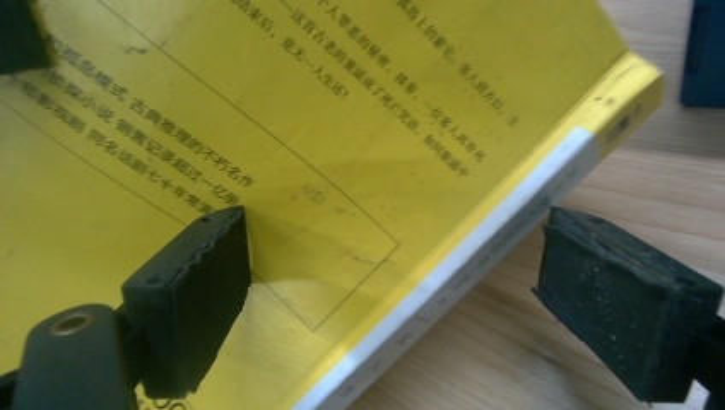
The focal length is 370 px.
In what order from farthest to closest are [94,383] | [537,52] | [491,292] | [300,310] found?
[491,292] → [300,310] → [537,52] → [94,383]

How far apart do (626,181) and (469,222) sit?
8.3cm

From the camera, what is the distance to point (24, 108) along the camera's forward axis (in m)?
0.084

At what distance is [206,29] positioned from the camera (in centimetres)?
8.3

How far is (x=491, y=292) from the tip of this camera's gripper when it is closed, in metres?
0.050

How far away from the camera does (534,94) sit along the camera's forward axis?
84mm

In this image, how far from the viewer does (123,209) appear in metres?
0.095

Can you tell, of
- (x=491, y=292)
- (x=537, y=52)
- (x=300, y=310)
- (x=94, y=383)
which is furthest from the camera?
(x=491, y=292)

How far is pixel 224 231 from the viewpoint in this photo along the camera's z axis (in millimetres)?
75

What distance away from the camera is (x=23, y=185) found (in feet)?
0.298

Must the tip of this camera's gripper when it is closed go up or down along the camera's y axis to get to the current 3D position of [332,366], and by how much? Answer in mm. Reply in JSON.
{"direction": "down", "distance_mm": 39}

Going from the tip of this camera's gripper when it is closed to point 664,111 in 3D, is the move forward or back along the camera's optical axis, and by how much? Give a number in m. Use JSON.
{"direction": "forward", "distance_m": 0.030}

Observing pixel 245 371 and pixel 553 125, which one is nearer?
pixel 553 125

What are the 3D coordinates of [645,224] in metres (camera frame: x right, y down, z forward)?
(0.094, 0.007, 0.122)

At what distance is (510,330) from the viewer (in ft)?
0.400

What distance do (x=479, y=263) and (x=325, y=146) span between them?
1.95 inches

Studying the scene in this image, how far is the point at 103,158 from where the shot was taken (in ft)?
0.294

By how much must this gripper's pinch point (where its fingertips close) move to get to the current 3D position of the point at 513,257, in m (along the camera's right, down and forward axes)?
(0.047, 0.013, 0.024)

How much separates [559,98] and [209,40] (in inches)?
3.17

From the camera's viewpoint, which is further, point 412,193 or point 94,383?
point 412,193

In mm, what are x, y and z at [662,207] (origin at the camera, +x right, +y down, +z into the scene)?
(100, 1, 122)

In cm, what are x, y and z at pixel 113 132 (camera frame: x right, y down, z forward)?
(-5.9, -1.7, 8.8)

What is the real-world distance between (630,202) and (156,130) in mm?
149

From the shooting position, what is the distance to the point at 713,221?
113 mm

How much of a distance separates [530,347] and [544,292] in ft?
0.140

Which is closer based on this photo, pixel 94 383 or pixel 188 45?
pixel 94 383
